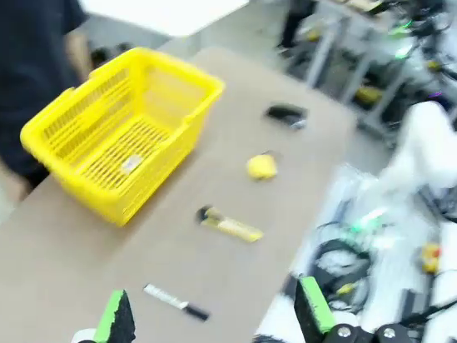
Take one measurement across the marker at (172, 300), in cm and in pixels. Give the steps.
Real size ≈ 14.0 cm
Endpoints: (144, 286), (208, 318)
Apparent size = √((208 - 144)² + (318 - 286)²) = 72 px
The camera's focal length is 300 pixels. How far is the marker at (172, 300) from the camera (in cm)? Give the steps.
Depth = focal length × real size / apparent size = 300 × 14.0 / 72 = 58.3 cm
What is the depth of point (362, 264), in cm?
73.8
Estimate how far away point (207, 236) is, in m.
0.641
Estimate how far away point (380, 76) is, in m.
2.320
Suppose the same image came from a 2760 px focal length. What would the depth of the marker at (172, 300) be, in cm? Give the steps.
Depth = focal length × real size / apparent size = 2760 × 14.0 / 72 = 536.7 cm
